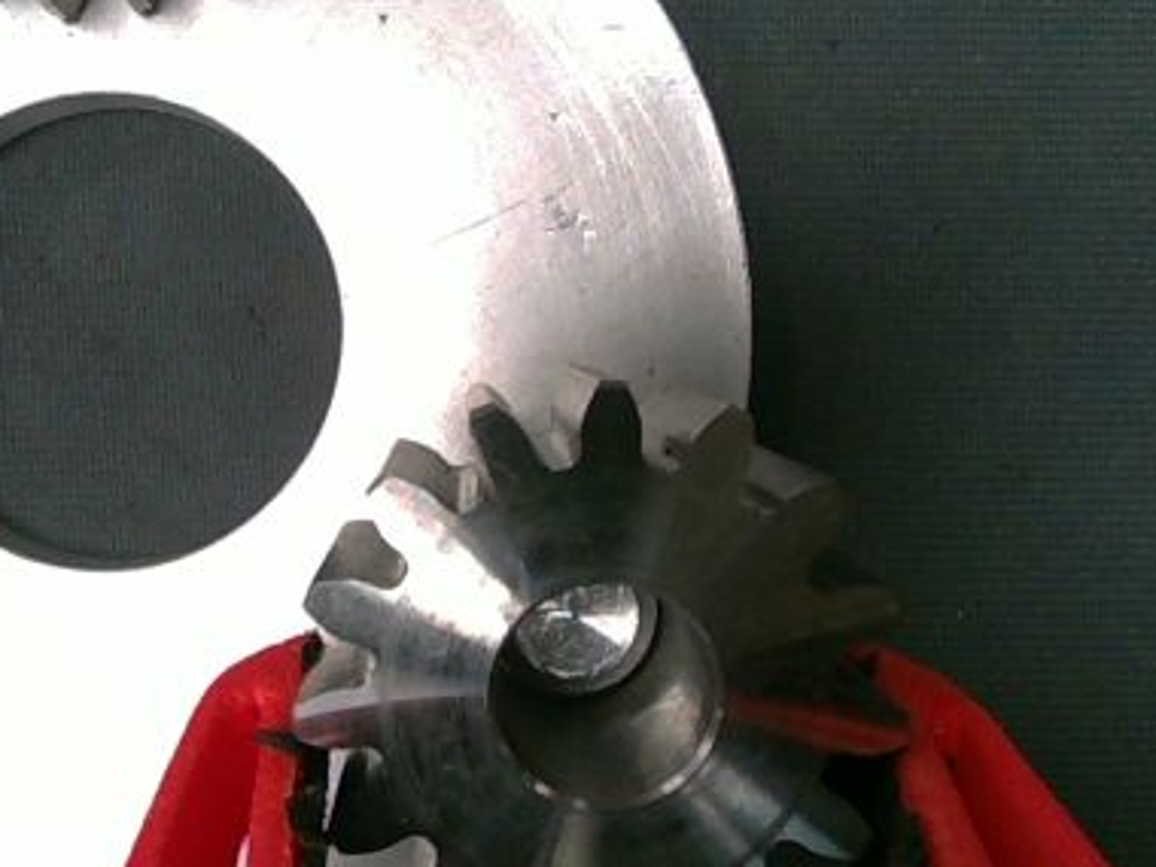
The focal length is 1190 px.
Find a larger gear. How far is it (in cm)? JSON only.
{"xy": [585, 682], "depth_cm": 8.1}
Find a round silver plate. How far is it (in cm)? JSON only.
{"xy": [430, 38], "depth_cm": 12.7}
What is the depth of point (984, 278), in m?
0.136
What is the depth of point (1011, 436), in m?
0.136
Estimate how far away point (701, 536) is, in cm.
7.8
